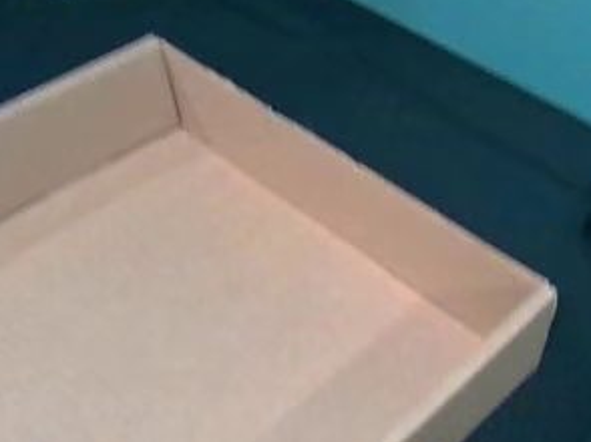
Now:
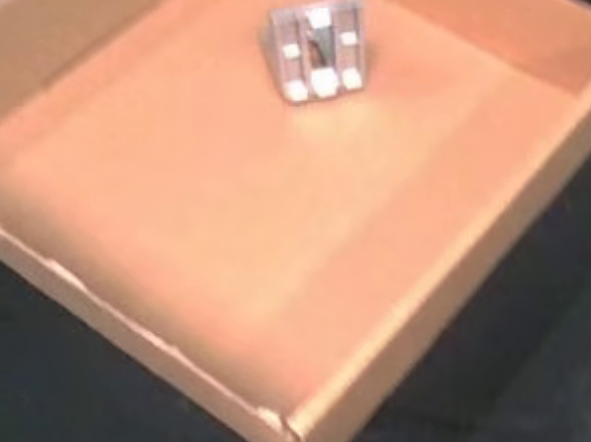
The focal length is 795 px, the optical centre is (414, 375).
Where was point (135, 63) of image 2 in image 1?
[3, 262]
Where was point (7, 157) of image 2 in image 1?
out of view
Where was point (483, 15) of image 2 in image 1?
[391, 240]
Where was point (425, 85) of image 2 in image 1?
[317, 312]
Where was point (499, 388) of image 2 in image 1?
out of view
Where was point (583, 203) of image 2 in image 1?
out of view
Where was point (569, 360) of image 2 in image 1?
out of view
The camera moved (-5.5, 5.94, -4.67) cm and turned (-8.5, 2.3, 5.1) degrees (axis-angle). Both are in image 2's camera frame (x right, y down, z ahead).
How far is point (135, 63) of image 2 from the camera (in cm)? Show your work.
In image 1: (3, 262)
Lens distortion: small
With the camera's turn undone = (3, 262) rotated by (8.5, -2.3, -5.1) degrees = (-66, 175)
Shift in x = -66 - 135 = -201 px
Pixels from centre = -66 - 414 = -480 px
Depth = (focal length * move right - pixels from centre * move ahead) / shift = (795 * (-5.5) - (-480) * (-4.67)) / (-201) = (-4372.5 - 2241.6) / (-201) = -6614.1 / (-201) = 32.9 cm
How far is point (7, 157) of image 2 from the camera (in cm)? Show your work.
In image 1: out of view, so can't triangulate
Depth by eye ≈ 30.3 cm
